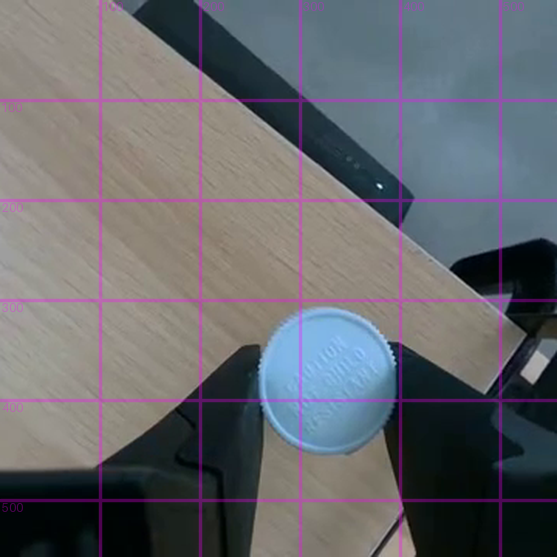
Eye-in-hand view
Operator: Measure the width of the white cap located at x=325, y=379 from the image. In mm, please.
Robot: 25
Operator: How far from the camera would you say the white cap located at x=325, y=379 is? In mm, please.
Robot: 90
